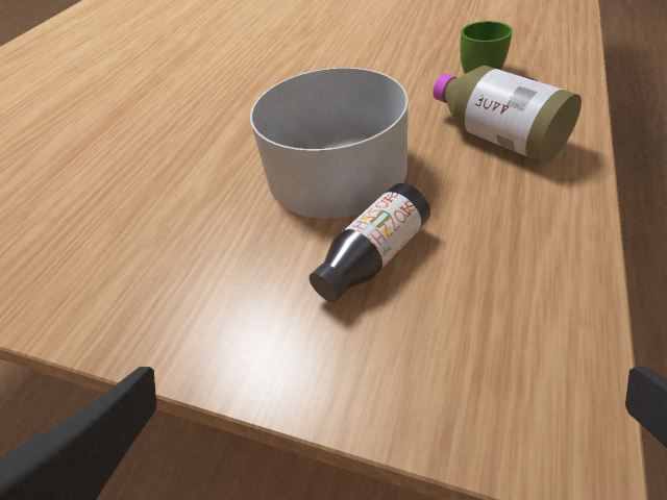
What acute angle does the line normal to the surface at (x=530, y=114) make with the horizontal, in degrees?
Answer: About 40°
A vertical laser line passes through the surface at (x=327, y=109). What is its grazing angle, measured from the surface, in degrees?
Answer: About 1°
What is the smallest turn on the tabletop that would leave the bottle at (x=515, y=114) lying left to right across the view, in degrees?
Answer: About 48°
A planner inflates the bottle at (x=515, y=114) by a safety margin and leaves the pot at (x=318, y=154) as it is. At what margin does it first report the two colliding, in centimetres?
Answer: About 6 centimeters
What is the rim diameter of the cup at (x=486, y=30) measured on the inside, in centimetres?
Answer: About 6 centimeters
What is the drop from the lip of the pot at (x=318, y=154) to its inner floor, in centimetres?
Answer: About 8 centimeters
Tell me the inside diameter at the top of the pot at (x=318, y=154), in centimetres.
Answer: About 15 centimeters
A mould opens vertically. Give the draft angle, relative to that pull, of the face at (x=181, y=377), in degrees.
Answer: About 90°
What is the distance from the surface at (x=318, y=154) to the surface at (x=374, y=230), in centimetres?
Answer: About 9 centimeters
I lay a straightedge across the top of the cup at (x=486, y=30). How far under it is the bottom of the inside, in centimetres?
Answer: About 5 centimeters
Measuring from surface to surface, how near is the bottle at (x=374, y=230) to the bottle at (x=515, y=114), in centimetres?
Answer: About 13 centimeters
